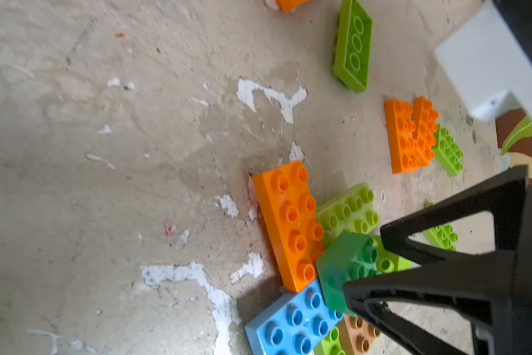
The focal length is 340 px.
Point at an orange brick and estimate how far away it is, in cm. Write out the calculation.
Location: (296, 234)
Opposite edges: (277, 168), (310, 282)
Size in the image = √((310 − 277)² + (282 − 168)²) = 119 px
Physical size ≈ 6.2 cm
Depth = focal length × physical size / size in the image = 340 × 6.2 / 119 = 17.7 cm
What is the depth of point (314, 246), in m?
0.194
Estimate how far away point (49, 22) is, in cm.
12.7
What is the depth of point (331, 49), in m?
0.257
